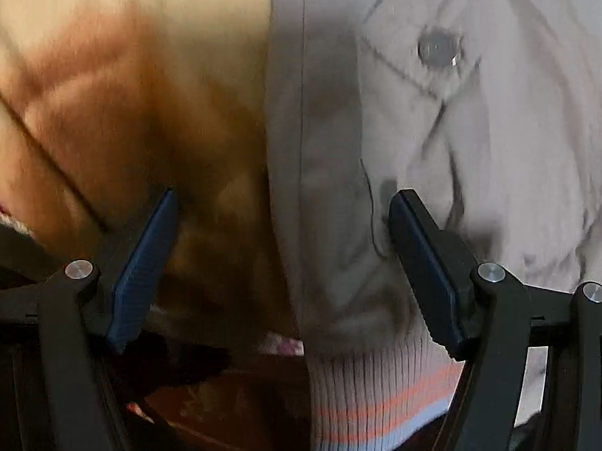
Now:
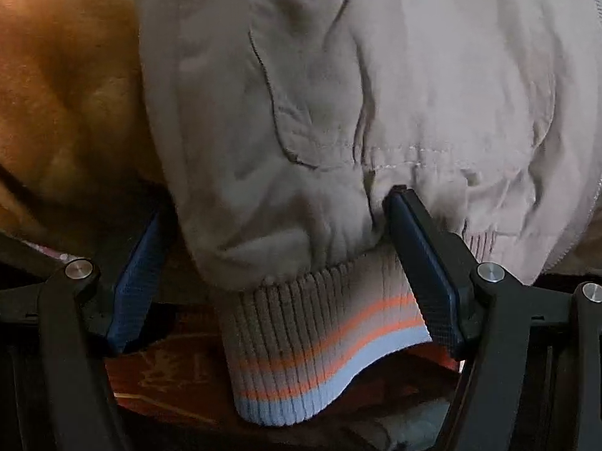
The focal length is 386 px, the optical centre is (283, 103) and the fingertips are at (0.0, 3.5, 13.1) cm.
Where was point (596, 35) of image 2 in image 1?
out of view
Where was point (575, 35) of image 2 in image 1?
out of view
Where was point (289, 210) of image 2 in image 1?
[379, 295]
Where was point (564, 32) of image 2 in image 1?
out of view
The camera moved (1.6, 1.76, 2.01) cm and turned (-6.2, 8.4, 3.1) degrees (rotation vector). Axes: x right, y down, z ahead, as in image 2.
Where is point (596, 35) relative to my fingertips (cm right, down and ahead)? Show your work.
Match in image 1: out of view, so can't triangulate
Estimated depth ≈ 14.1 cm
Right of the camera ≈ 15.4 cm
Down from the camera ≈ -3.3 cm
Offset = (right, down, depth) − fingertips = (15.4, -3.3, 14.1) − (0.0, 3.5, 13.1) = (15.4, -6.8, 1.0) cm
Is that point where the fingertips would close? no
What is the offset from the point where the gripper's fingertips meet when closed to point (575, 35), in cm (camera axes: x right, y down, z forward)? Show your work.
Match in image 1: out of view, so can't triangulate
Estimated depth ≈ 13.7 cm
Right of the camera ≈ 13.4 cm
Down from the camera ≈ -3.1 cm
Offset = (right, down, depth) − fingertips = (13.4, -3.1, 13.7) − (0.0, 3.5, 13.1) = (13.4, -6.6, 0.6) cm
Is that point where the fingertips would close? no
